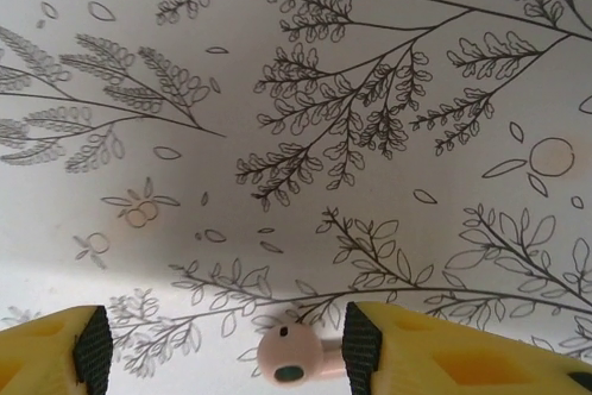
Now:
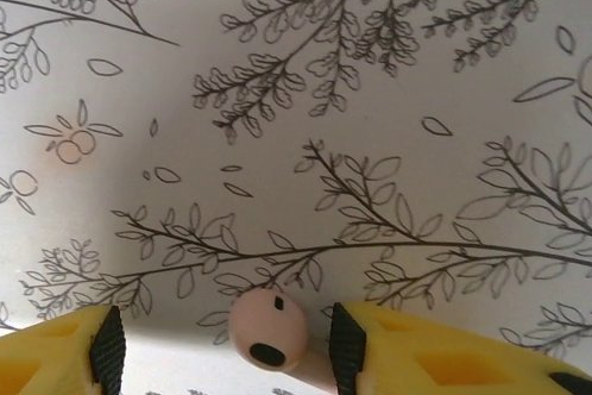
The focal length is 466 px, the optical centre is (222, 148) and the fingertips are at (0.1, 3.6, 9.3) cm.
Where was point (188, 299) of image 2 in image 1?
[230, 337]
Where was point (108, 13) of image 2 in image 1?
[171, 113]
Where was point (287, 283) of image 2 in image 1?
[311, 323]
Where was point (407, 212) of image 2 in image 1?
[405, 263]
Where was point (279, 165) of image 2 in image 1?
[304, 228]
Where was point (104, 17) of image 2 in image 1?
[167, 115]
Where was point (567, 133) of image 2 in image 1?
[525, 201]
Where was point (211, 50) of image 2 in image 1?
[250, 140]
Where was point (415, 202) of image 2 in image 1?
[412, 256]
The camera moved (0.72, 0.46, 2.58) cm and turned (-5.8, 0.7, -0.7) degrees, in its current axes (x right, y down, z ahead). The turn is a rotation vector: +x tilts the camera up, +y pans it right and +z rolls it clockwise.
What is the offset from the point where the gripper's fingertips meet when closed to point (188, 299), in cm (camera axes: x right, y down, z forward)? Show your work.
In image 1: (230, 337)
Lens distortion: small
Without the rotation = (230, 337) rotated by (5.8, -0.7, 0.7) degrees = (222, 284)
Parallax in x = 222 - 188 = 34 px
Pixels from centre = 222 - 222 = 0 px
Depth = (focal length * move right - pixels from centre * move ahead) / parallax = (466 * 0.72 - 0 * 2.58) / 34 = (335.52 - 0) / 34 = 335.52 / 34 = 9.9 cm
Right of the camera = (x - centre x) * depth / focal length = (188 - 222) * 9.9 / 466 = -0.7 cm
Down from the camera = (y - centre y) * depth / focal length = (299 - 148) * 9.9 / 466 = 3.2 cm
From the fingertips = (right, down, depth) - fingertips = (-0.7, 3.2, 9.9) - (0.1, 3.6, 9.3) = (-0.8, -0.4, 0.6) cm
Would closing now pinch that exact spot? maybe
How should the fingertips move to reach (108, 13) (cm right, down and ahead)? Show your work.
In image 1: (171, 113)
Lens distortion: small
Without the rotation = (171, 113) rotated by (5.8, -0.7, 0.7) degrees = (165, 64)
Parallax in x = 165 - 108 = 57 px
Pixels from centre = 165 - 222 = -57 px
Depth = (focal length * move right - pixels from centre * move ahead) / parallax = (466 * 0.72 - (-57) * 2.58) / 57 = (335.52 - (-147.06)) / 57 = 482.58 / 57 = 8.5 cm
Right of the camera = (x - centre x) * depth / focal length = (108 - 222) * 8.5 / 466 = -2.1 cm
Down from the camera = (y - centre y) * depth / focal length = (13 - 148) * 8.5 / 466 = -2.5 cm
From the fingertips = (right, down, depth) - fingertips = (-2.1, -2.5, 8.5) - (0.1, 3.6, 9.3) = (-2.2, -6.1, -0.8) cm
Would closing now pinch that exact spot? no
